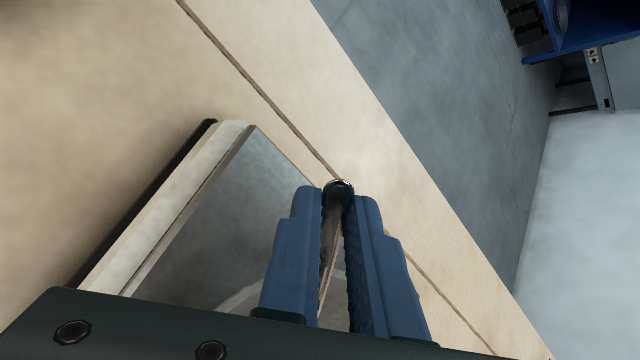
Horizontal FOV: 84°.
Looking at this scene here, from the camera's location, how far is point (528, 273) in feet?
10.418

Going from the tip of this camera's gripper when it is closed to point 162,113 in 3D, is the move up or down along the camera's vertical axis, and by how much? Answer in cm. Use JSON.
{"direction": "up", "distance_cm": 6.9}

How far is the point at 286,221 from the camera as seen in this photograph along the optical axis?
4.62 inches

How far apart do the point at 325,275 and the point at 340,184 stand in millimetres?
46

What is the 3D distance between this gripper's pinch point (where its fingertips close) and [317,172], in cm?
26.6

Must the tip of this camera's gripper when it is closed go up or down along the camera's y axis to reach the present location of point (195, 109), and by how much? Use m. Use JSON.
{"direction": "up", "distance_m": 0.077}

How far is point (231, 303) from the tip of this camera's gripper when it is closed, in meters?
0.073

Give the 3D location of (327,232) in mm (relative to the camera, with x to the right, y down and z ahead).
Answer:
(3, 22, 152)

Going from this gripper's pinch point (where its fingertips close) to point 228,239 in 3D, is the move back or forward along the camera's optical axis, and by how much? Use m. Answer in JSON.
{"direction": "forward", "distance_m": 0.080}

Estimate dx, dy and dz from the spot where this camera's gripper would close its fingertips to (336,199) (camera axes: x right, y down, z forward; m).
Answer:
(0.001, -0.005, -0.008)

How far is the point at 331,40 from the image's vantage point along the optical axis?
0.441m

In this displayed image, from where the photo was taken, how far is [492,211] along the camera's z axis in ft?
9.664

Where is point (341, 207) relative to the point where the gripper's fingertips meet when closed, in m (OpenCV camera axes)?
(0.003, -0.002, -0.006)

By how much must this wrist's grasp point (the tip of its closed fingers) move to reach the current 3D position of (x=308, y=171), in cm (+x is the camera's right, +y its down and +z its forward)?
(-1.9, -2.3, 25.6)

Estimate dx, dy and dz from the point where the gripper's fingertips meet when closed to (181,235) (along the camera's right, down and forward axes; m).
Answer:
(-0.087, 0.020, 0.060)

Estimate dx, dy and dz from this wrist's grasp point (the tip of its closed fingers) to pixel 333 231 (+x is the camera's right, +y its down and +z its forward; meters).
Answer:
(0.000, 0.009, 0.000)

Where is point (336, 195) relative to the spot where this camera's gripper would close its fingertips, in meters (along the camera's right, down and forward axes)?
(0.001, -0.007, -0.009)

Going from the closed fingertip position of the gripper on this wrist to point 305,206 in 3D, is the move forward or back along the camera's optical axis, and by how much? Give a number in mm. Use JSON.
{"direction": "back", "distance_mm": 23}
